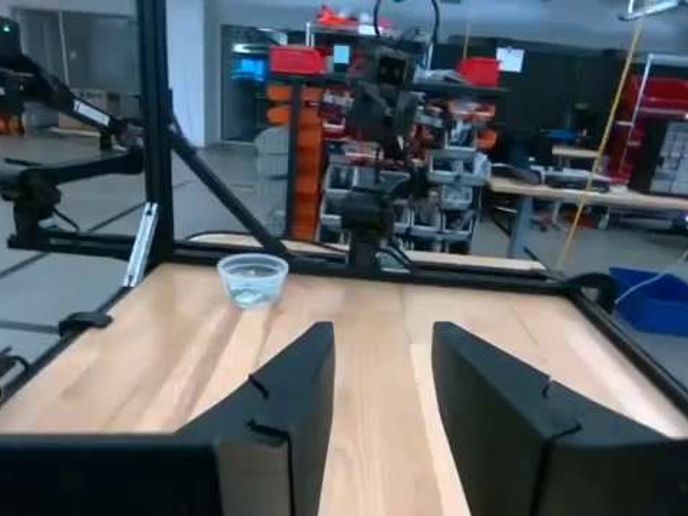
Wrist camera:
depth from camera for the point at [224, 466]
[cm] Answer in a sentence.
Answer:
Along the camera's viewing axis, the point at [224, 466] is 3.5 cm out.
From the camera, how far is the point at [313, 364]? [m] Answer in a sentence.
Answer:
The camera sees the point at [313, 364] at a depth of 0.080 m.
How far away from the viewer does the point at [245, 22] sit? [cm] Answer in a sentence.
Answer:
The distance from the camera to the point at [245, 22] is 483.7 cm.
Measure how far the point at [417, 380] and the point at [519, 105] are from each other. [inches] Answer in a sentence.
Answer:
The segment joining the point at [417, 380] and the point at [519, 105] has a length of 179.0 in.
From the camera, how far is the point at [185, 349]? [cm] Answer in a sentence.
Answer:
The distance from the camera to the point at [185, 349] is 56.3 cm.
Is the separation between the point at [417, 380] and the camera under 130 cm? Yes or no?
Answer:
Yes
